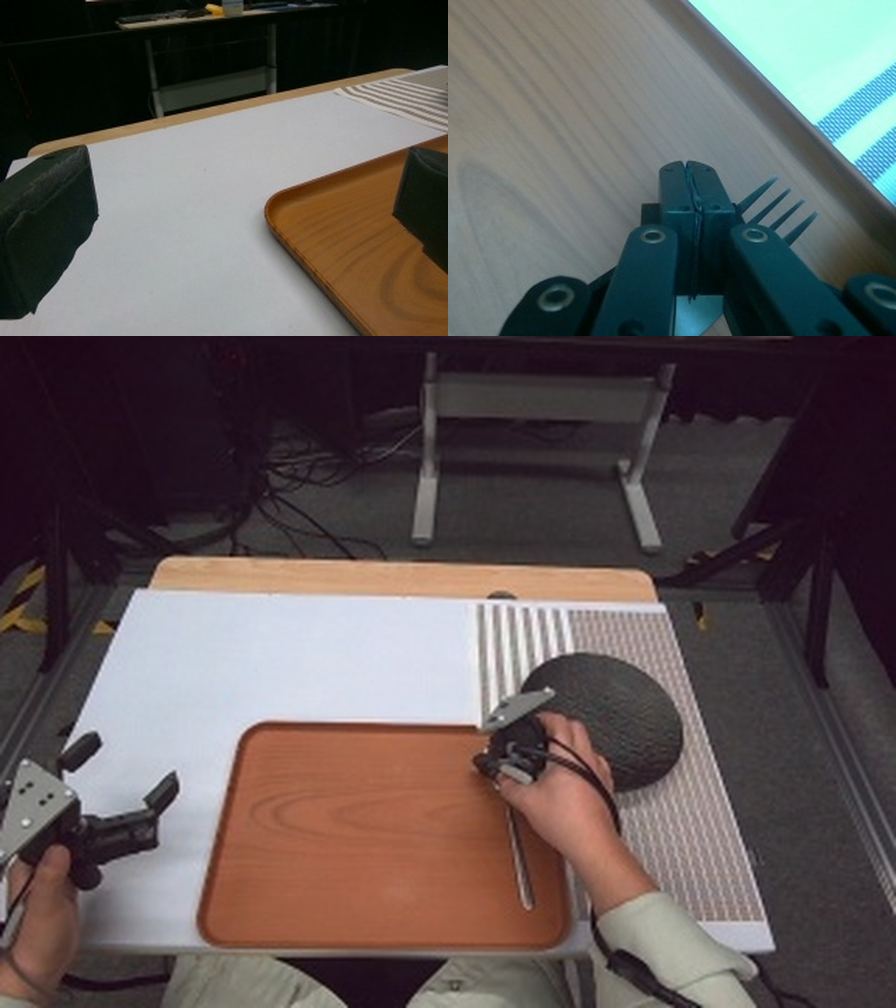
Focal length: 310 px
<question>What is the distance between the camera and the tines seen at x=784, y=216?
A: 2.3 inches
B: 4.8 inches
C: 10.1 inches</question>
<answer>B</answer>
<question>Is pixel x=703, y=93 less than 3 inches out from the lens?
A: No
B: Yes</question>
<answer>A</answer>
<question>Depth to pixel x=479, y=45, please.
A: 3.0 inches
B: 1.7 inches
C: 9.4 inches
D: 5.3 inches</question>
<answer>D</answer>
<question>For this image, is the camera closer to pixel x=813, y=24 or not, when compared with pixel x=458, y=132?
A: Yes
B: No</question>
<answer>B</answer>
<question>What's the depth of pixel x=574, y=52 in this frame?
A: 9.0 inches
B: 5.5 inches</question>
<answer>B</answer>
